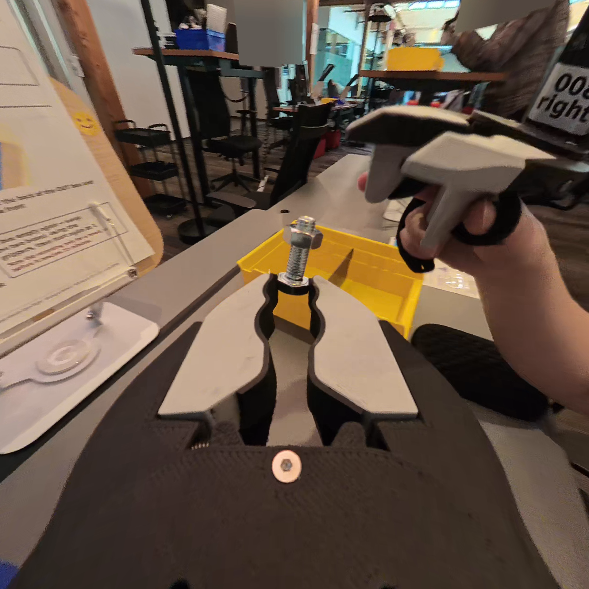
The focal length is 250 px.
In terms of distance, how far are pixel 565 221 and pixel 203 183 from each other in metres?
3.81

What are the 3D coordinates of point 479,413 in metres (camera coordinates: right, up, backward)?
(0.258, -0.165, -0.344)

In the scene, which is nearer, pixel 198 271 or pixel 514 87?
pixel 198 271

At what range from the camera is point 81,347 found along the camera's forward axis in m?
0.39

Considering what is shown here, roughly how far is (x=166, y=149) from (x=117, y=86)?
105.4cm

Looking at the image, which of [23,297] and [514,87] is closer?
[23,297]

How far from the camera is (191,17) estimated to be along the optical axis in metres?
1.74

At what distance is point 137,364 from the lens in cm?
38.0

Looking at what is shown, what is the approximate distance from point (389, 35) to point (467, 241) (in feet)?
23.09

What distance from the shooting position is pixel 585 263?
2007mm

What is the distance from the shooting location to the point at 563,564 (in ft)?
0.77

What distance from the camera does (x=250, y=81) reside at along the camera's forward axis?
8.690ft

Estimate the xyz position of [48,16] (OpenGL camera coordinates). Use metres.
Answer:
(-2.851, 3.225, -2.865)

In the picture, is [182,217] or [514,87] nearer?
[514,87]

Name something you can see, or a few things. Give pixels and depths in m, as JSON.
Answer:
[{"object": "grey table", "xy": [197, 280], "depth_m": 0.546}, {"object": "wooden stand", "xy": [149, 230], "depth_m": 0.361}, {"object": "hex nut", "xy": [302, 235], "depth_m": 0.111}, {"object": "silver bolt", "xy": [294, 259], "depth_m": 0.120}, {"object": "yellow bin", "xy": [376, 286], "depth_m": 0.542}]

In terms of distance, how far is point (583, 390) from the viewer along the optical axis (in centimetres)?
26.4

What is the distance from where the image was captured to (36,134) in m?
0.26

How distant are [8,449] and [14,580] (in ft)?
1.30
